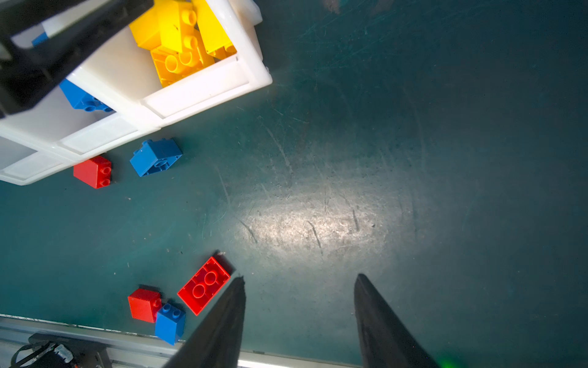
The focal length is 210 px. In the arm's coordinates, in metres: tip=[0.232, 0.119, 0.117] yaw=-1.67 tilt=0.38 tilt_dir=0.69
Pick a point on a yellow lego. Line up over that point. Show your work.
Yellow lego: pixel (219, 46)
Going straight down, the gripper lands at: (323, 206)
Gap right in the picture ≈ -0.079 m
Gap up in the picture ≈ 0.127 m
Picture right, in the arm's axes = (cos(yaw), sin(yaw)) = (cos(-1.67), sin(-1.67)) = (-0.099, -0.995)
Picture up, in the arm's axes = (-sin(yaw), cos(yaw)) = (0.995, -0.099)
Move = gap right * picture right + gap up * picture up = -0.079 * (-0.099, -0.995) + 0.127 * (0.995, -0.099) = (0.134, 0.066) m
Target = tip + move = (0.232, 0.119) + (0.134, 0.066) = (0.366, 0.185) m
Length of the move = sqrt(0.134^2 + 0.066^2) = 0.149 m
Already lined up (within 0.02 m)? 0.149 >= 0.02, so no
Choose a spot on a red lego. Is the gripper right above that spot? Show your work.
Red lego: pixel (203, 286)
Going straight down, the gripper lands at: (323, 206)
Gap right in the picture ≈ -0.129 m
Gap up in the picture ≈ -0.092 m
Picture right, in the arm's axes = (cos(yaw), sin(yaw)) = (cos(-1.67), sin(-1.67)) = (-0.099, -0.995)
Picture up, in the arm's axes = (-sin(yaw), cos(yaw)) = (0.995, -0.099)
Move = gap right * picture right + gap up * picture up = -0.129 * (-0.099, -0.995) + (-0.092) * (0.995, -0.099) = (-0.079, 0.137) m
Target = tip + move = (0.232, 0.119) + (-0.079, 0.137) = (0.153, 0.256) m
Length of the move = sqrt((-0.079)^2 + 0.137^2) = 0.158 m
Lined up (within 0.02 m)? 0.158 >= 0.02, so no
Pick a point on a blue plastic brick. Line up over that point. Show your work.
Blue plastic brick: pixel (158, 155)
Going straight down, the gripper lands at: (323, 206)
Gap right in the picture ≈ -0.159 m
Gap up in the picture ≈ 0.045 m
Picture right, in the arm's axes = (cos(yaw), sin(yaw)) = (cos(-1.67), sin(-1.67)) = (-0.099, -0.995)
Picture up, in the arm's axes = (-sin(yaw), cos(yaw)) = (0.995, -0.099)
Move = gap right * picture right + gap up * picture up = -0.159 * (-0.099, -0.995) + 0.045 * (0.995, -0.099) = (0.061, 0.154) m
Target = tip + move = (0.232, 0.119) + (0.061, 0.154) = (0.293, 0.273) m
Length of the move = sqrt(0.061^2 + 0.154^2) = 0.166 m
Already lined up (within 0.02 m)? 0.166 >= 0.02, so no
